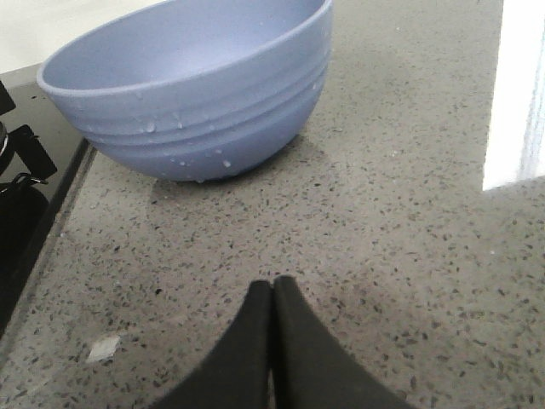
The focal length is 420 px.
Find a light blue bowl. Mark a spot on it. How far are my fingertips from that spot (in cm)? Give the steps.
Where the fingertips would meet: pixel (278, 308), depth ≈ 11.7 cm
Light blue bowl: pixel (192, 84), depth ≈ 15.4 cm
Forward = object depth − fingertip depth = 15.4 − 11.7 = 3.7 cm
Right of the fingertips ≈ -3.1 cm
Down from the fingertips ≈ -7.3 cm
Straight-line distance = √(forward² + right² + down²) = √(3.7² + (-3.1)² + (-7.3)²) = 8.8 cm
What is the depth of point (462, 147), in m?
0.21
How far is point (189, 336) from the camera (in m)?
0.15
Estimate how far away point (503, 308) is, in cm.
13.7
